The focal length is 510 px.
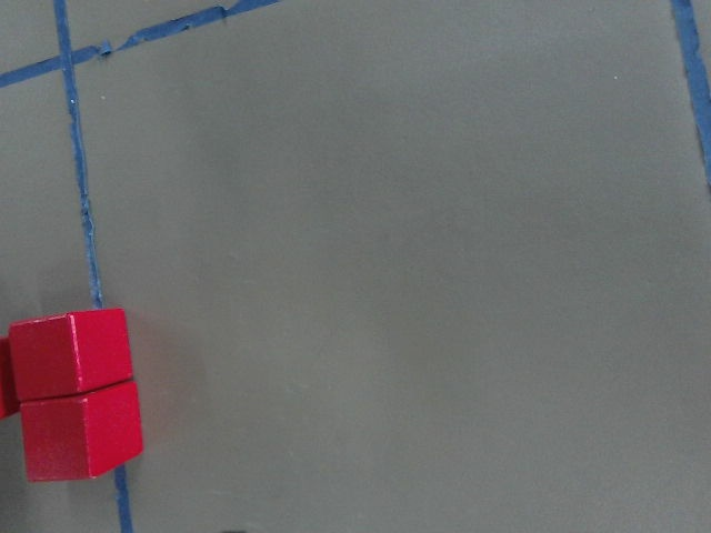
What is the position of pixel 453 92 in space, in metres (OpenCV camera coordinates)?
(0.059, -0.105, 0.314)

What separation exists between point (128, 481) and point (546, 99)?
1.225ft

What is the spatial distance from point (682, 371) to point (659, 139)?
0.426ft

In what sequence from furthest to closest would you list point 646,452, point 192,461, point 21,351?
1. point 192,461
2. point 21,351
3. point 646,452

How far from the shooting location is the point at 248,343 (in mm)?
342

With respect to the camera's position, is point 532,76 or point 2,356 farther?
point 2,356

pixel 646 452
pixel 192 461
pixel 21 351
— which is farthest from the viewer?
pixel 192 461

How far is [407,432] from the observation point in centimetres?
31.7

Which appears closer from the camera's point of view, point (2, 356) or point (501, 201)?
point (501, 201)

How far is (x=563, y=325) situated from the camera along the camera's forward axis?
0.298m

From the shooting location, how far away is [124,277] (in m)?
0.364

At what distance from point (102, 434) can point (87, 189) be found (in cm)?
17.3

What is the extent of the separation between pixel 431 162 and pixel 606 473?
8.14 inches

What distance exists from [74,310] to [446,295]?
0.872 feet

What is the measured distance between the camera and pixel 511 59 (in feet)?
1.004

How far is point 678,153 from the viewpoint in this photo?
28.5cm

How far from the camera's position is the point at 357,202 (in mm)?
326

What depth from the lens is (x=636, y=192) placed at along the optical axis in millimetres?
290

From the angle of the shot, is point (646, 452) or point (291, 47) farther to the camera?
point (291, 47)

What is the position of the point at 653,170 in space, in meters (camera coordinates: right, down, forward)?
(0.167, -0.053, 0.288)

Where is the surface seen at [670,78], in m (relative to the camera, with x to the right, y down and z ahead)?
(0.176, -0.105, 0.286)

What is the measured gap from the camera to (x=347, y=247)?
1.074 ft

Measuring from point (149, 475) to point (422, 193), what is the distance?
26.8 centimetres
